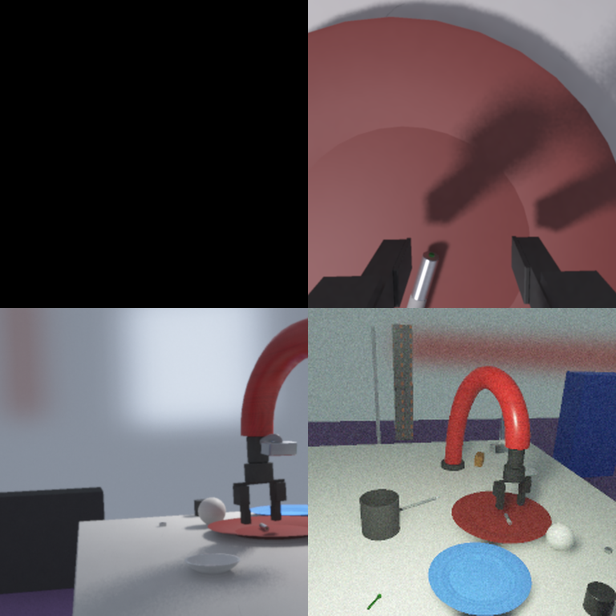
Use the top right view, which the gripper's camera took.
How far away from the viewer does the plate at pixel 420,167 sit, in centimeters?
15.6 centimeters
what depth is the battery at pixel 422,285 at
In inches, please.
6.2 inches
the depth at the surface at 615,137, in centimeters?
15.5 centimeters
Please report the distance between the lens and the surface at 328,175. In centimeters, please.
15.7 centimeters
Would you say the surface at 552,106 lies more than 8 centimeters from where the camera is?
yes
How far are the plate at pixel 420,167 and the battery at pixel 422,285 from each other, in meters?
0.070 meters
